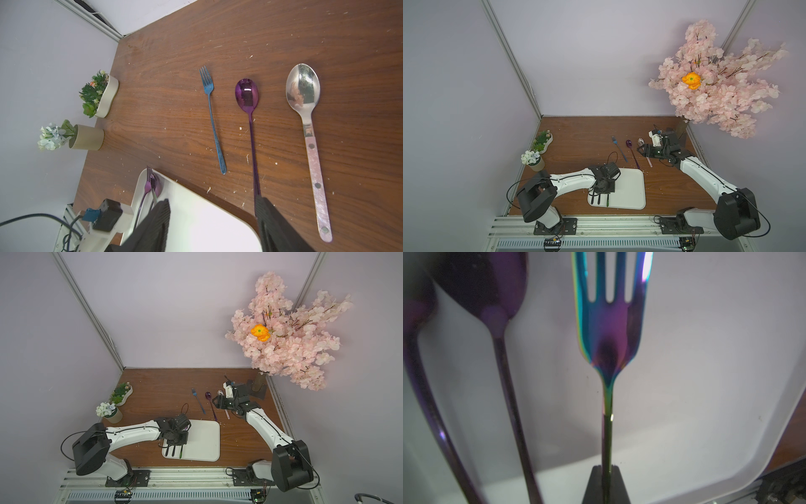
Measured left/right from the fingertips, the blue fork near x=213, y=124 sits 1.3 cm to the right.
The distance between the lens and the blue fork near x=213, y=124 is 27.9 cm.
